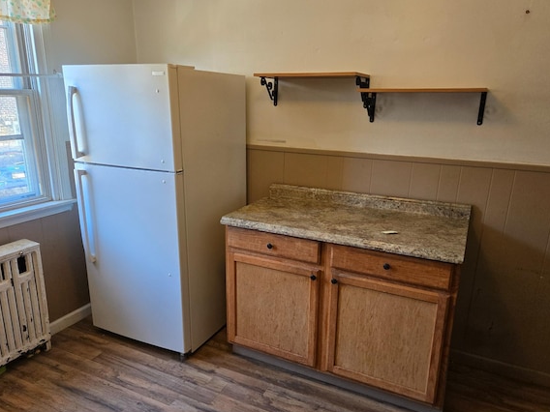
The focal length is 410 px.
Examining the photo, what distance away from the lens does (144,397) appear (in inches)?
80.6

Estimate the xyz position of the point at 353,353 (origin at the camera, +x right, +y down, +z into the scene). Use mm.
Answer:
(383, 717, 1995)

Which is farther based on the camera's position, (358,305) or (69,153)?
(69,153)

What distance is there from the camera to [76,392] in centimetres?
207

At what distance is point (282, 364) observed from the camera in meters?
2.27

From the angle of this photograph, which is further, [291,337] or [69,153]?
[69,153]

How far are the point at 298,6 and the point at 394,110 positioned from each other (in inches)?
31.1

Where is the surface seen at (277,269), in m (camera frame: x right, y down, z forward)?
(0.01, 0.32, 2.08)

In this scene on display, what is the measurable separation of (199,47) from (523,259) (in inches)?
87.9

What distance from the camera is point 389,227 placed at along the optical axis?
199 centimetres

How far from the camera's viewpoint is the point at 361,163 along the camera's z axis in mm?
2338

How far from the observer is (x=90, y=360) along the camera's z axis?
2324 millimetres

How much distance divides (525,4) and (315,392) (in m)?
2.08

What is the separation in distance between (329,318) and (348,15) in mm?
1574

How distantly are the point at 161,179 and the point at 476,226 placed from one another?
164 cm

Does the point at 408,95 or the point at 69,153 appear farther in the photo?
the point at 69,153

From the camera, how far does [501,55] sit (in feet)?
6.39

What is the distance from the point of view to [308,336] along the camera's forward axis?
209 cm

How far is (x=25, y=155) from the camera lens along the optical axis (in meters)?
2.39

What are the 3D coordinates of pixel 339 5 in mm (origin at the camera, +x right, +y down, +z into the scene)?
(341, -1064, 2225)

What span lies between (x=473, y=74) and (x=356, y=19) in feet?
2.16
